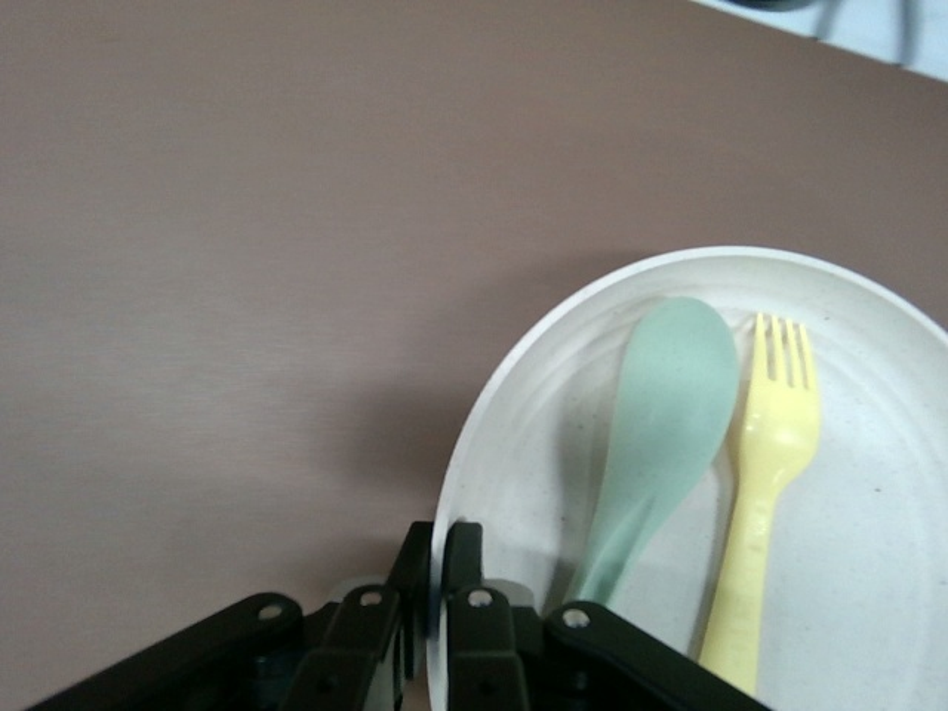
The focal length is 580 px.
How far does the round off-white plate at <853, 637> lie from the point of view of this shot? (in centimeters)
Approximately 17.9 centimeters
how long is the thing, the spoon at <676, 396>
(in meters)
Approximately 0.084 meters
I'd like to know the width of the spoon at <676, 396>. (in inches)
Approximately 1.3 inches
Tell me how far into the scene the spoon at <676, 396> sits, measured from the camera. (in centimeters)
Approximately 17.7 centimeters
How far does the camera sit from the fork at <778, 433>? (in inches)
Approximately 7.2 inches
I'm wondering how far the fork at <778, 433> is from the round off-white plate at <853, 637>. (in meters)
Approximately 0.068 meters
